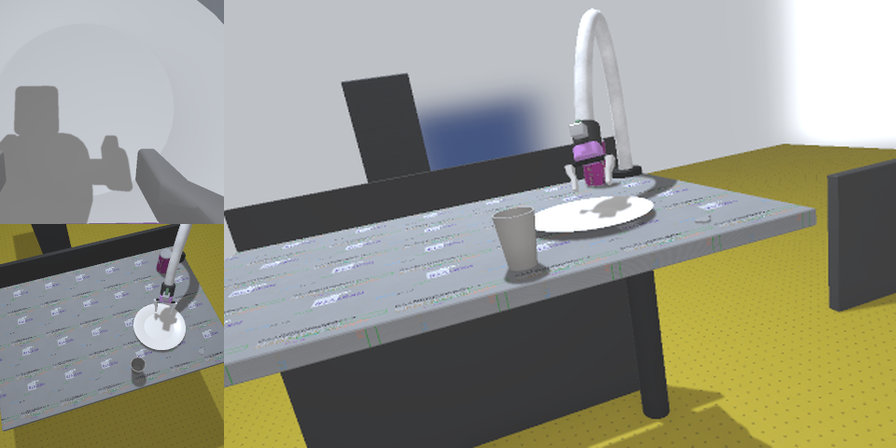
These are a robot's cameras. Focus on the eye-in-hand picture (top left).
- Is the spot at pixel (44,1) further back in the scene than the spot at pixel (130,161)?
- Yes.
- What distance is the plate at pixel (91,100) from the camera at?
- 16.3 cm.
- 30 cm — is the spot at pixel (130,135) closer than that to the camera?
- Yes.
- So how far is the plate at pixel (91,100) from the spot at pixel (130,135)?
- 4.0 cm.
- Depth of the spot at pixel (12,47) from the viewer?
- 17.1 cm.
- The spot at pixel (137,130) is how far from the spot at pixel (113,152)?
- 2.5 cm.
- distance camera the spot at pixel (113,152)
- 15.2 cm.
